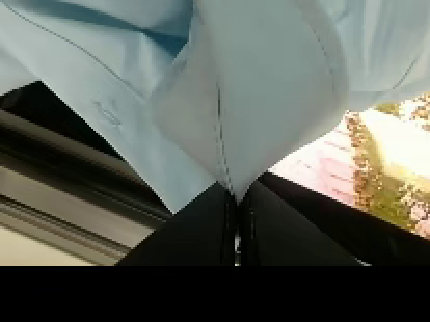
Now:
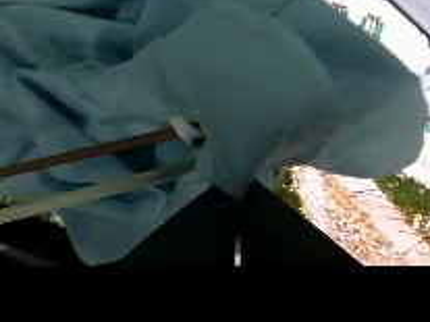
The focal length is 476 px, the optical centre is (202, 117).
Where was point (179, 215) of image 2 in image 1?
on the gripper
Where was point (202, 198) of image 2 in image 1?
on the gripper
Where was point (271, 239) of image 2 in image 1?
on the gripper
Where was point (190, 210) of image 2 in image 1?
on the gripper
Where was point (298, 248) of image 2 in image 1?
on the gripper
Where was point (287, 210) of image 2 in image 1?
on the gripper
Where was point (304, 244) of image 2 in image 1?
on the gripper
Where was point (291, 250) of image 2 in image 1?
on the gripper
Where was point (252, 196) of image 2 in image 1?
on the gripper
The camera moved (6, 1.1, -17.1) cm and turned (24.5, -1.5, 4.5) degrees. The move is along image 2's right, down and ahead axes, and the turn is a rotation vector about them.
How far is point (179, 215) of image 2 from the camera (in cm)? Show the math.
Same point in image 1: it moves with the camera, so can't triangulate
Depth by eye ~ 12.9 cm
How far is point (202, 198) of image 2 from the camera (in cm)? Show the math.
Same point in image 1: it moves with the camera, so can't triangulate
Depth by eye ~ 14.2 cm
